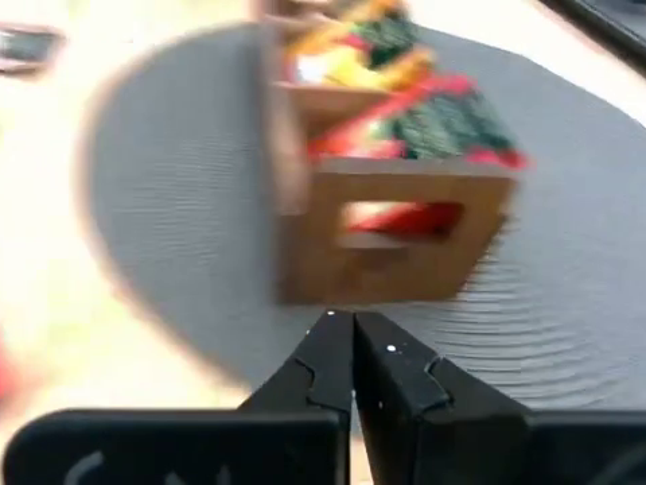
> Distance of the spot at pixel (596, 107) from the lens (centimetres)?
34.1 centimetres
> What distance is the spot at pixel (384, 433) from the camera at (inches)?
3.0 inches
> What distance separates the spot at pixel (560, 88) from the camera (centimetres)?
35.5 centimetres
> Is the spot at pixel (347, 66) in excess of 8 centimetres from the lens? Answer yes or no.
yes
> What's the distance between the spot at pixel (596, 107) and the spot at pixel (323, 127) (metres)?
0.261 metres
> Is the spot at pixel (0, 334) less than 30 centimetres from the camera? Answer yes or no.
yes
